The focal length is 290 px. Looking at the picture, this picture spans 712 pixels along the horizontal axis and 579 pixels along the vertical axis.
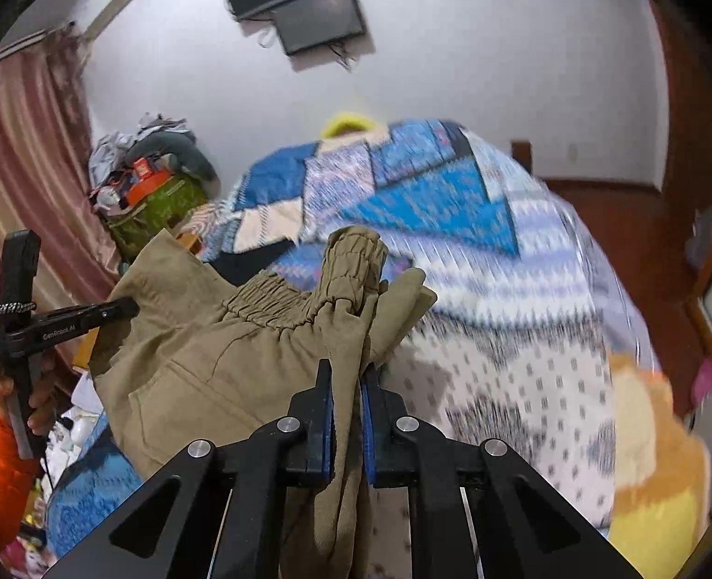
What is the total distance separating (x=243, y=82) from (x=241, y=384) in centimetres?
163.9

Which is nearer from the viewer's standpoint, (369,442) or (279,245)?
(369,442)

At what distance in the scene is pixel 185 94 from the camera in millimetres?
1182

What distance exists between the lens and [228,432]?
0.14 meters

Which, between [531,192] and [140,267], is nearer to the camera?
[140,267]

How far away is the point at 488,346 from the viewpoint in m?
0.27

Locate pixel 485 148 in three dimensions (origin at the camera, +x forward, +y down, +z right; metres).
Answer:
(0.481, -0.282, 0.261)

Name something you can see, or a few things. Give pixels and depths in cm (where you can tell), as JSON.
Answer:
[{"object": "pants", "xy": [203, 354]}, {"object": "orange sleeve", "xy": [3, 479]}, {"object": "gathered waistband", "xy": [277, 294], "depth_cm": 22.9}]

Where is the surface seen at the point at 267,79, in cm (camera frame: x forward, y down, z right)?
(115.6, -111.3, -44.6)

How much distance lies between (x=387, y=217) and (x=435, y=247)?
0.08 meters

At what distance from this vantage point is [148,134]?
117.0cm

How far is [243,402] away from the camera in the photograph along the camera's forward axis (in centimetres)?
15.5

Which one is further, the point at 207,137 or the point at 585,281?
the point at 207,137

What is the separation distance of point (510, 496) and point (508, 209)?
0.43 metres

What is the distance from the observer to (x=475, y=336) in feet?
0.93

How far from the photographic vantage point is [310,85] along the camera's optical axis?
118.5 centimetres

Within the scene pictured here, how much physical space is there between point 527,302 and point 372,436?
0.29 meters

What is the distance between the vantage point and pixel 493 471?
0.05m
